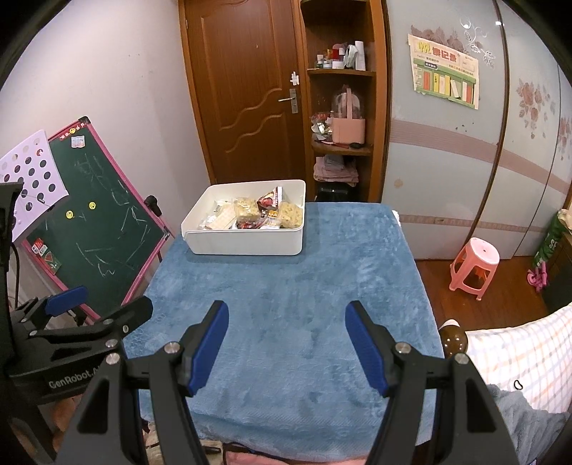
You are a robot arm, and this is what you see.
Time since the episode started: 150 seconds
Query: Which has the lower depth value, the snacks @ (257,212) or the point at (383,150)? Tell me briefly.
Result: I'd say the snacks @ (257,212).
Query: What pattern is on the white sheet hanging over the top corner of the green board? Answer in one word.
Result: Dots
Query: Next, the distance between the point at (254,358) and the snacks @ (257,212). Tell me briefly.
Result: It's about 37.1 centimetres.
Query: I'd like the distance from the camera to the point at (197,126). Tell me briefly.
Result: Estimated at 148.8 centimetres.
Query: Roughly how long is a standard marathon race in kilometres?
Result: About 42 kilometres
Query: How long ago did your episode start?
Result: 150 seconds
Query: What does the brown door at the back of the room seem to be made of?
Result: Wood
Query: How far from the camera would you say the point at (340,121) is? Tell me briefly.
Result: I'd say 97.7 centimetres.
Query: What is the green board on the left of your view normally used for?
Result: Writing or drawing with chalk
